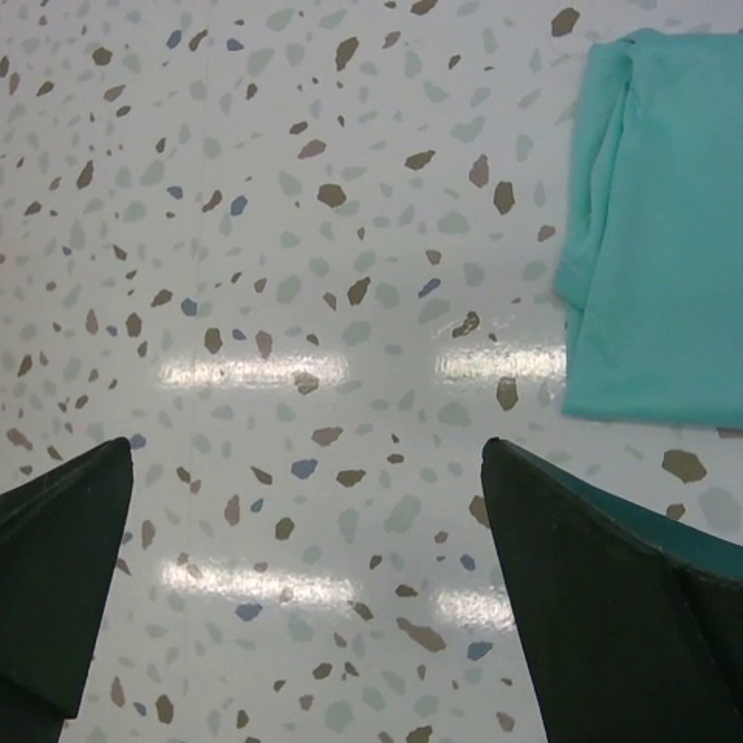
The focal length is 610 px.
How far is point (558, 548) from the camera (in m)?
0.104
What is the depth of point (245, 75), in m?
0.446
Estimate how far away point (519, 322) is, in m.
0.358
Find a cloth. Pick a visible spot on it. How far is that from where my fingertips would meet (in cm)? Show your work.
Where the fingertips would meet: at (305, 454), depth ≈ 14.9 cm
Cloth: at (675, 277), depth ≈ 31.2 cm
Ahead = object depth - fingertip depth = 31.2 - 14.9 = 16.3 cm
Right of the fingertips ≈ 19.0 cm
Down from the fingertips ≈ -7.1 cm
Total distance = √(ahead² + right² + down²) = √(16.3² + 19.0² + (-7.1)²) = 26.0 cm
